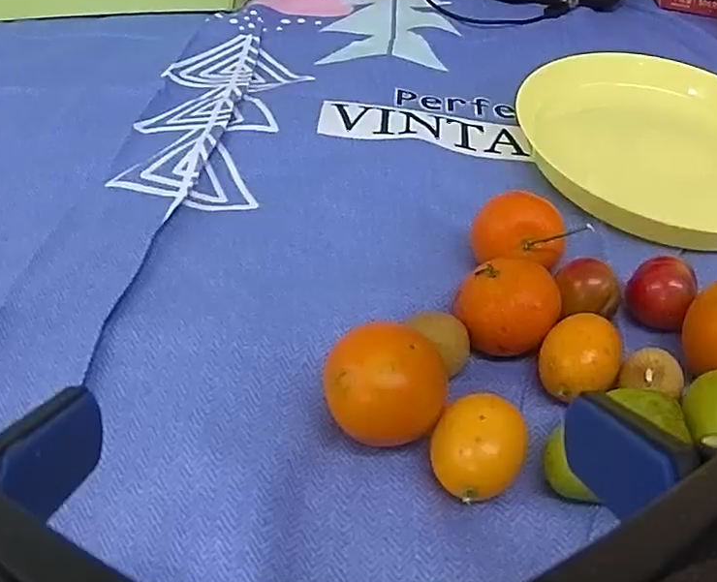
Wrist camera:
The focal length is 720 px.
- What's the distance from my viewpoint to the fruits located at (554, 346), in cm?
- 25.9 cm.
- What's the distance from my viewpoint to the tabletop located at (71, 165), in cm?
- 36.8 cm.
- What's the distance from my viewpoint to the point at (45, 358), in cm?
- 26.6 cm.
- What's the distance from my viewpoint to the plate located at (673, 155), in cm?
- 38.7 cm.
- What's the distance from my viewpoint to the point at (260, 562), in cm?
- 21.5 cm.
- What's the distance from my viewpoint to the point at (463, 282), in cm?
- 28.6 cm.
